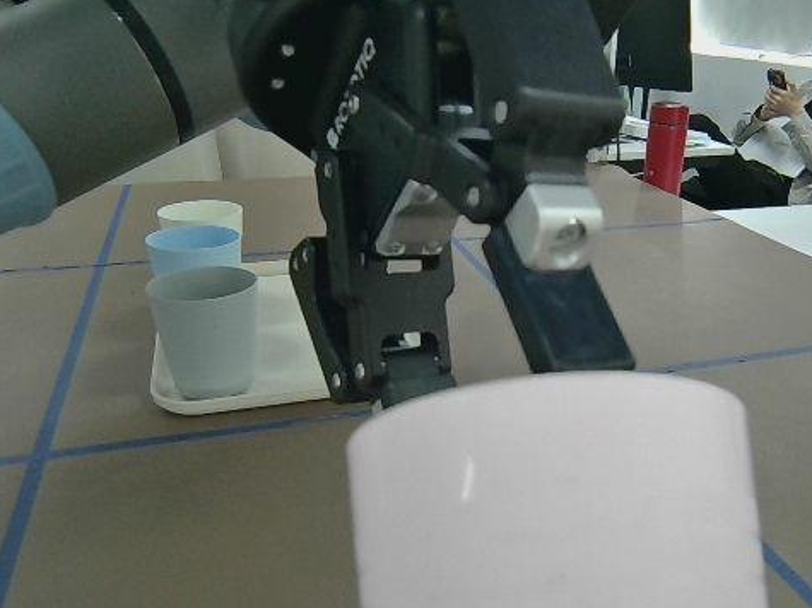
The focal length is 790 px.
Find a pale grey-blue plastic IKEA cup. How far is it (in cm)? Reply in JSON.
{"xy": [202, 306], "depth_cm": 54.6}
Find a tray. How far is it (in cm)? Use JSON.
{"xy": [286, 362], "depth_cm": 64.6}
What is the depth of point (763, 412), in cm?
59.4
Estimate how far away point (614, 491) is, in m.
0.123
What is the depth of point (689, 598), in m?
0.124
